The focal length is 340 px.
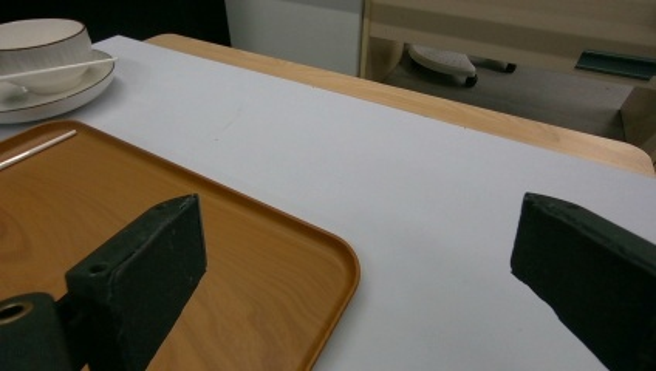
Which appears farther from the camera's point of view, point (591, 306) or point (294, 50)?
point (294, 50)

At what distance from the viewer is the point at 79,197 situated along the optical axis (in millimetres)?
290

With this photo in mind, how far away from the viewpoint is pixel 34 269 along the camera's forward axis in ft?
0.774

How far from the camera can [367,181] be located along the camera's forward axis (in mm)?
313

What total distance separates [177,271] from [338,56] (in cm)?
152.5

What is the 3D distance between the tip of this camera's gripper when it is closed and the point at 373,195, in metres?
0.191

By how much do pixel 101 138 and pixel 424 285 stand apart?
0.343 m

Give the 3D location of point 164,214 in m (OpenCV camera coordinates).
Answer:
(-0.035, 0.006, 0.073)

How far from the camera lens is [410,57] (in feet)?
6.341

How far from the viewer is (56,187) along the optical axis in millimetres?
298

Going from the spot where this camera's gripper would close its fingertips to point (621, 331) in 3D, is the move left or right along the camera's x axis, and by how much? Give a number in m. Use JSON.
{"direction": "right", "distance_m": 0.048}

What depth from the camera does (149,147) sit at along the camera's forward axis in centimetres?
34.9

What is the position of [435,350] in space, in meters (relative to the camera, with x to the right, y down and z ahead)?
(0.065, 0.099, 0.201)

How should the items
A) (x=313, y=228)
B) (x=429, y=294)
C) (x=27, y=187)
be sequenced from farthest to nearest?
(x=27, y=187) → (x=313, y=228) → (x=429, y=294)

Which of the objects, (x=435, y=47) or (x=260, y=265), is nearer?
(x=260, y=265)

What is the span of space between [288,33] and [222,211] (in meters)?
1.426

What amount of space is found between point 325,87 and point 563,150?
308mm

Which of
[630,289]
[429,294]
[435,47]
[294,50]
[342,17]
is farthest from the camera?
[294,50]

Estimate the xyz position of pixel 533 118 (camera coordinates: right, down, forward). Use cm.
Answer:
(89.6, -29.2, 145.7)

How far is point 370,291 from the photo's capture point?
230mm

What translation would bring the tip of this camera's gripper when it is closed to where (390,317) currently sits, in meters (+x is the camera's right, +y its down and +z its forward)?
(0.032, 0.079, 0.104)

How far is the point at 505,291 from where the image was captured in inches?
9.11

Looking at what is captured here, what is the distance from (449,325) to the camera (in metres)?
0.213

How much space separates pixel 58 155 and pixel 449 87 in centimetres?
165.8

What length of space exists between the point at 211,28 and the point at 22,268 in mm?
1276

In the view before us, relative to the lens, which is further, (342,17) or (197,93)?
(342,17)

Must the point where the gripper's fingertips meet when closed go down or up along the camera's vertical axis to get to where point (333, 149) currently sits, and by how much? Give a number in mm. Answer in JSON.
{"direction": "up", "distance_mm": 44}
